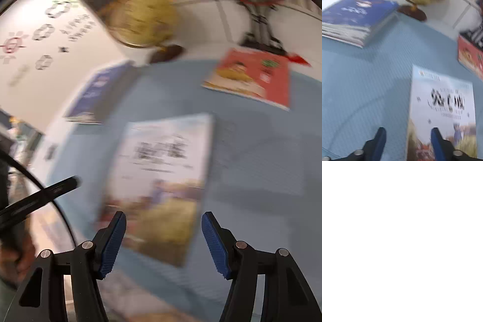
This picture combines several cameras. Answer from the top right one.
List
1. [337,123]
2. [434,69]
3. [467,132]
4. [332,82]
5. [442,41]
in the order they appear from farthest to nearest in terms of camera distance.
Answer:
[442,41]
[434,69]
[467,132]
[332,82]
[337,123]

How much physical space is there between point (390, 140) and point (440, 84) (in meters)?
0.162

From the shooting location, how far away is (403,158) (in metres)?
0.150

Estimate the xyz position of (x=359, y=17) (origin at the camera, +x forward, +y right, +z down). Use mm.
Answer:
(238, -100, -154)

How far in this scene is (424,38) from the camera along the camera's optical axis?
0.335 metres

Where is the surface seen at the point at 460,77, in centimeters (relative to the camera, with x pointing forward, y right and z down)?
(29.4, 15.8, -1.3)

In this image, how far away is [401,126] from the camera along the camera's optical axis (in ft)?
0.587

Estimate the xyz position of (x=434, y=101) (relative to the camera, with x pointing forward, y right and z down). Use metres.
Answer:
(0.223, 0.062, 0.041)

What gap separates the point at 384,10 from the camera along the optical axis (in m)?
0.288

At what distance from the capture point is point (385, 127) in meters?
0.170

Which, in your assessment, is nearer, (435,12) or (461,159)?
(461,159)

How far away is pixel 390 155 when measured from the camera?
0.148 meters

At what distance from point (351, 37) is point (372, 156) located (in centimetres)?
22.2

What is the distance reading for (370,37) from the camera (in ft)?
0.819

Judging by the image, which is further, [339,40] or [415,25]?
[415,25]

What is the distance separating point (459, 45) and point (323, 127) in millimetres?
464

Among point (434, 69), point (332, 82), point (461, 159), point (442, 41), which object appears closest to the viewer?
point (461, 159)

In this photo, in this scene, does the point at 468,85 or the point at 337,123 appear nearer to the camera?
the point at 337,123

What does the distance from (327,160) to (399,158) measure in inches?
4.67

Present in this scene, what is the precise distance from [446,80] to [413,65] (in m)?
0.087

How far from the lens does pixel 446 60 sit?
1.022 feet

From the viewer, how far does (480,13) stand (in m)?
0.401

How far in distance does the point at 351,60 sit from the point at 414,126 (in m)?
0.174
